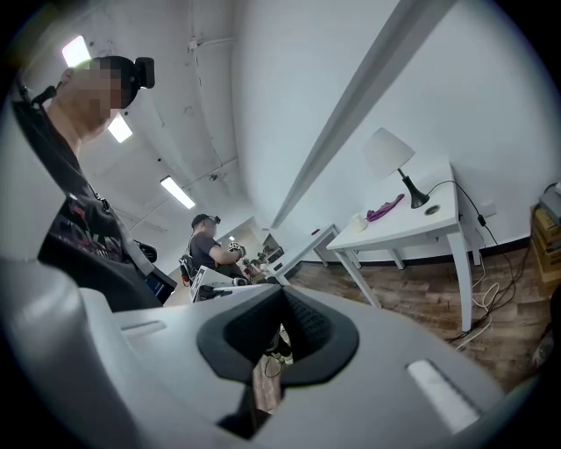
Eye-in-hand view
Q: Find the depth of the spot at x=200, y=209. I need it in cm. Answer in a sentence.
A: Seen from the camera, the spot at x=200, y=209 lies at a depth of 373cm.
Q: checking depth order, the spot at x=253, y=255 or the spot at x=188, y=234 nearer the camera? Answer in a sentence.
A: Comparing how far the spot at x=253, y=255 and the spot at x=188, y=234 are from the camera, the nearer is the spot at x=188, y=234.
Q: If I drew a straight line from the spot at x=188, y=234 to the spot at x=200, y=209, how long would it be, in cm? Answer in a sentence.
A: A string stretched from the spot at x=188, y=234 to the spot at x=200, y=209 would measure 88cm.
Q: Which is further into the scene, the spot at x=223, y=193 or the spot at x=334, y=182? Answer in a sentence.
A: Out of the spot at x=223, y=193 and the spot at x=334, y=182, the one further from the camera is the spot at x=223, y=193.
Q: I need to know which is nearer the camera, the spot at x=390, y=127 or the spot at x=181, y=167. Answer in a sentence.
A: When the spot at x=390, y=127 and the spot at x=181, y=167 are compared by distance to the camera, the closer is the spot at x=390, y=127.
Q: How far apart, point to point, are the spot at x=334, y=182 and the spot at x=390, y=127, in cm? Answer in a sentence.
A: The 3D distance between the spot at x=334, y=182 and the spot at x=390, y=127 comes to 74cm.
